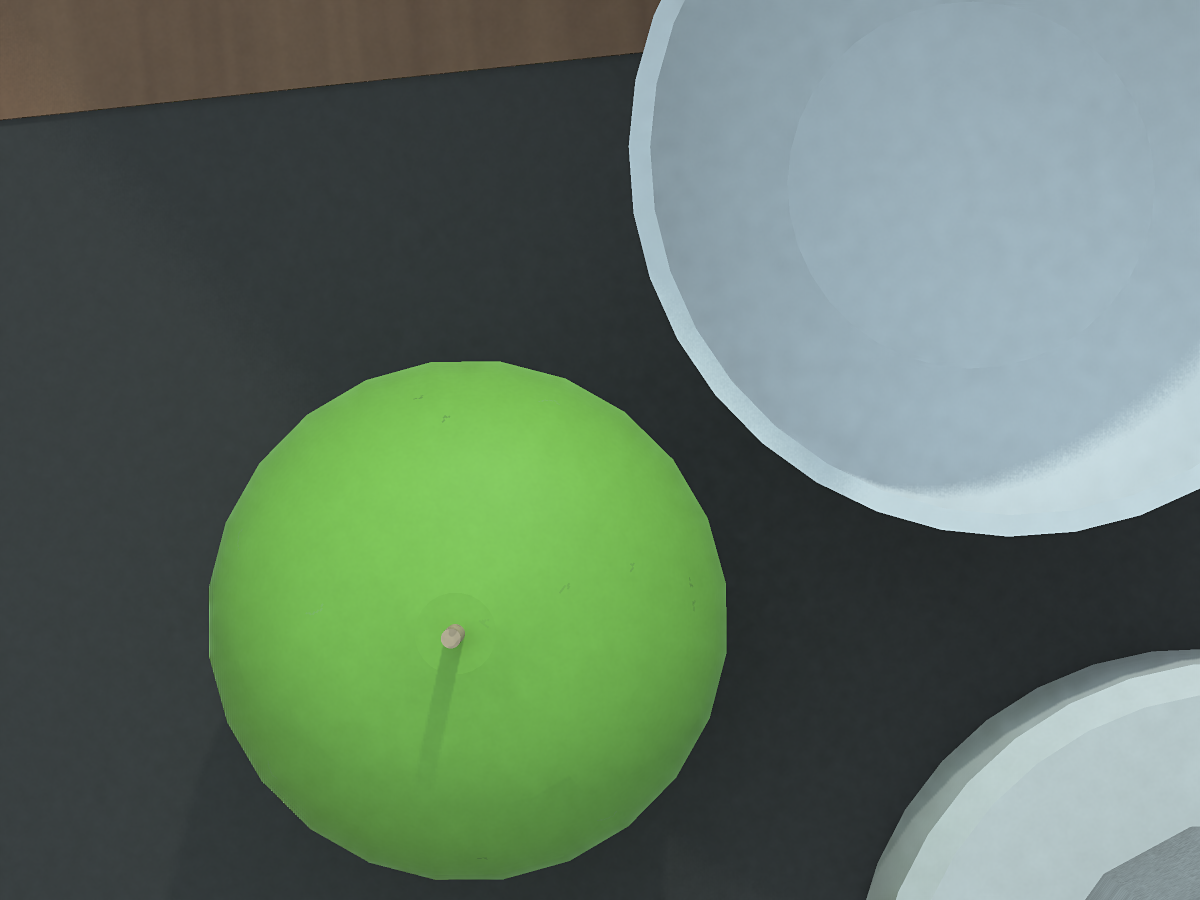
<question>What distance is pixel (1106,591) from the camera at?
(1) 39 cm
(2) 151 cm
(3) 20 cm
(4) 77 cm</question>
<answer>1</answer>
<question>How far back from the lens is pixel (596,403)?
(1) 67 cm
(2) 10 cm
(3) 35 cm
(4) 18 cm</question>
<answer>3</answer>
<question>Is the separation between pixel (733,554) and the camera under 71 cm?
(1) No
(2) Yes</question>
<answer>2</answer>
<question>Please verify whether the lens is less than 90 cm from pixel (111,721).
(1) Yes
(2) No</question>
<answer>1</answer>
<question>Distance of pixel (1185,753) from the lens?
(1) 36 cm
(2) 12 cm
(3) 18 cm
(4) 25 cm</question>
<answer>1</answer>
